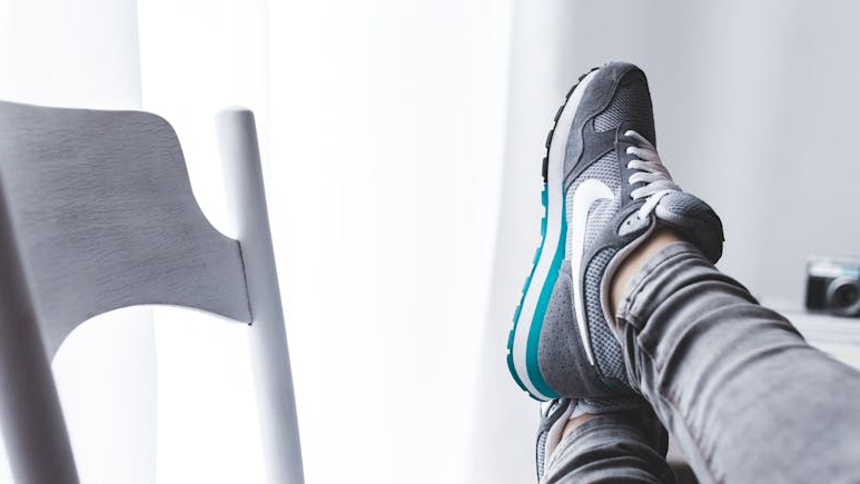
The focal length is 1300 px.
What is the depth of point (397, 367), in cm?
142.8
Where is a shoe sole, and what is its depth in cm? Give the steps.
Location: (544, 255)
Endpoints: (524, 388), (584, 75)
Apparent span = sqrt((584 - 524)^2 + (388 - 75)^2) = 319 px
Real span: about 26.8 cm
Depth = focal length * real span / apparent span = 1300 * 26.8 / 319 = 109.2 cm
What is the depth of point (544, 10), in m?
1.44
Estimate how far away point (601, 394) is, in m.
0.96
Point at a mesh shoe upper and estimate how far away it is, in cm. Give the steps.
Location: (595, 234)
Endpoints: (552, 397), (635, 67)
Apparent span = sqrt((635 - 552)^2 + (397 - 67)^2) = 340 px
Real span: about 27.8 cm
Depth = focal length * real span / apparent span = 1300 * 27.8 / 340 = 106.3 cm
